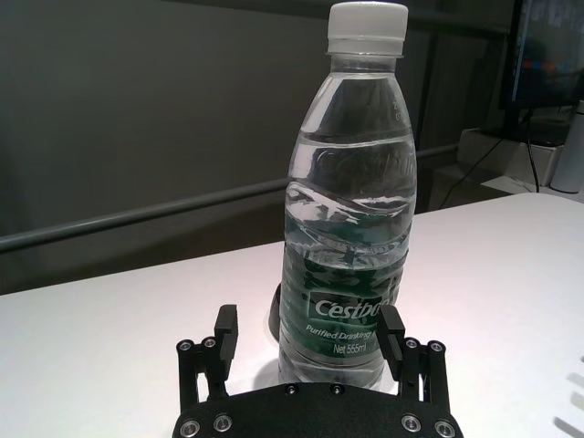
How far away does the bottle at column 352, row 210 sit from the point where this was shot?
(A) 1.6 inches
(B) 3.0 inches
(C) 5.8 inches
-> C
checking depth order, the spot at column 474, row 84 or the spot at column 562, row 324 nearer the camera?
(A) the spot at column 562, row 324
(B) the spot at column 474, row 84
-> A
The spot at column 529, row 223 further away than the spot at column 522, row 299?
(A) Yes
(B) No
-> A
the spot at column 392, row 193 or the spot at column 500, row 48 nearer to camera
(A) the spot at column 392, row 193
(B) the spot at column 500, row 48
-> A
